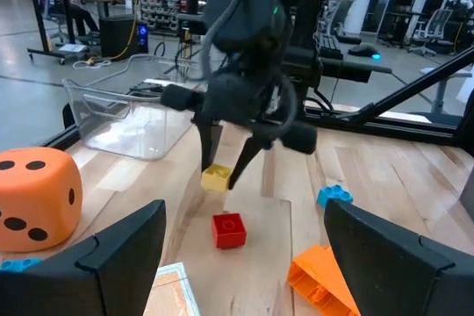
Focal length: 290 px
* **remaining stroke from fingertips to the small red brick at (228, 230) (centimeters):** 16.3
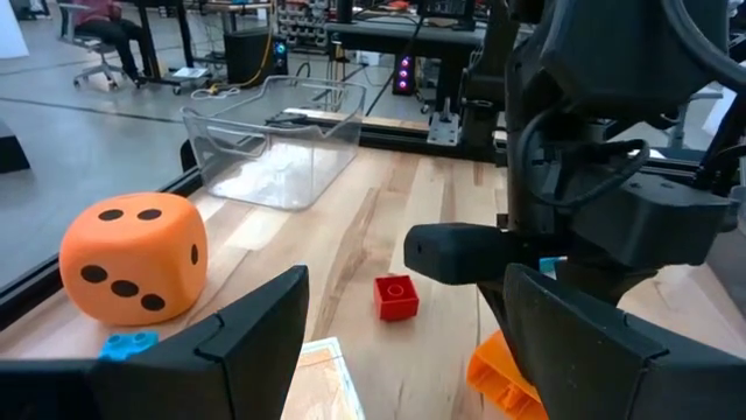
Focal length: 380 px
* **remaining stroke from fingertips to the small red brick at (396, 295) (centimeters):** 17.3
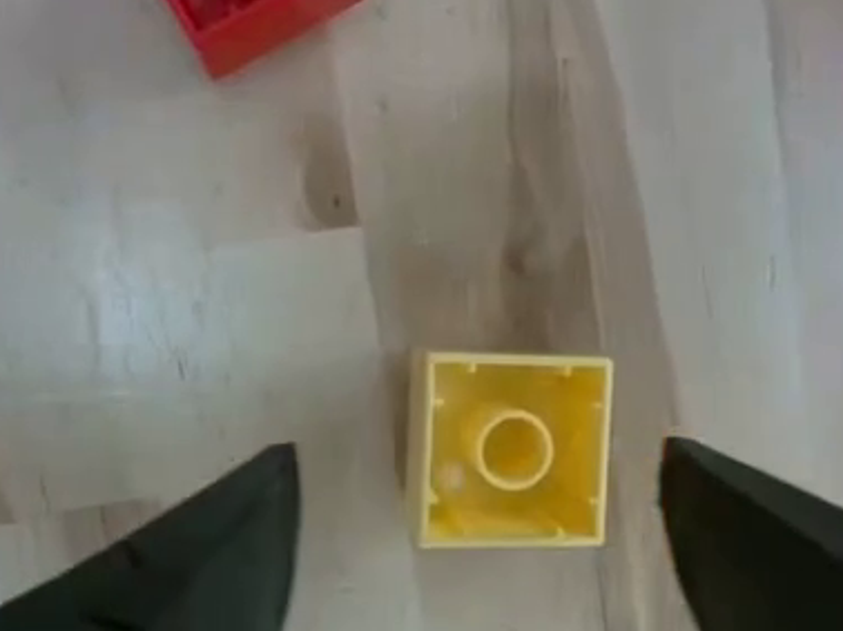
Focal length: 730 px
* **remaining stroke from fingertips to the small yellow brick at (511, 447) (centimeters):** 2.0
